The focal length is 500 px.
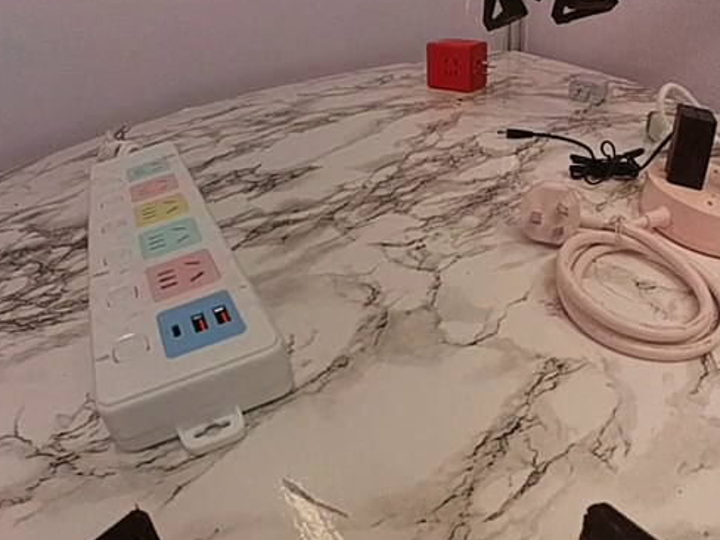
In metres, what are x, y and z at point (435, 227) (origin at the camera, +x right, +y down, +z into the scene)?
(0.047, -0.026, 0.308)

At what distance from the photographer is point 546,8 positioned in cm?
78.5

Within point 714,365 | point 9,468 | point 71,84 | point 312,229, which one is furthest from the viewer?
point 71,84

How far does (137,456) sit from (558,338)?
0.191 metres

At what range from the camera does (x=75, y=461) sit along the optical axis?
0.574ft

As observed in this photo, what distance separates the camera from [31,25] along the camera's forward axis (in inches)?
18.83

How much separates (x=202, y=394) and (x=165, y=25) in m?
0.576

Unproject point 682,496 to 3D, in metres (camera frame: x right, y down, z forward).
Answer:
(0.117, 0.081, 0.142)

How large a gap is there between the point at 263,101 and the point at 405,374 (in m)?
0.499

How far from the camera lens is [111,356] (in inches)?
7.22

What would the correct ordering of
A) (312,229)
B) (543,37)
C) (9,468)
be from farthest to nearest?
(543,37) → (312,229) → (9,468)

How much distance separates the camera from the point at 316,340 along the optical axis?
23.0 cm

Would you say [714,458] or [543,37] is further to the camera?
[543,37]

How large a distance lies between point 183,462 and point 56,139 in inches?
22.28

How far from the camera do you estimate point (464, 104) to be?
21.31 inches

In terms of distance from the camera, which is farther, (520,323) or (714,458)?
(520,323)

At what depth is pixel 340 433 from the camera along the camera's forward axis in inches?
7.29

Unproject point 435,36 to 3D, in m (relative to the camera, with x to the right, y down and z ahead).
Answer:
(0.130, -0.404, 0.793)

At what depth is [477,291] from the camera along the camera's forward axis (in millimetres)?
252

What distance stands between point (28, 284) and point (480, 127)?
16.27 inches

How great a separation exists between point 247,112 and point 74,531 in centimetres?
50.9

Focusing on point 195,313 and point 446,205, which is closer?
point 195,313

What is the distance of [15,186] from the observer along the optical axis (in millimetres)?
466
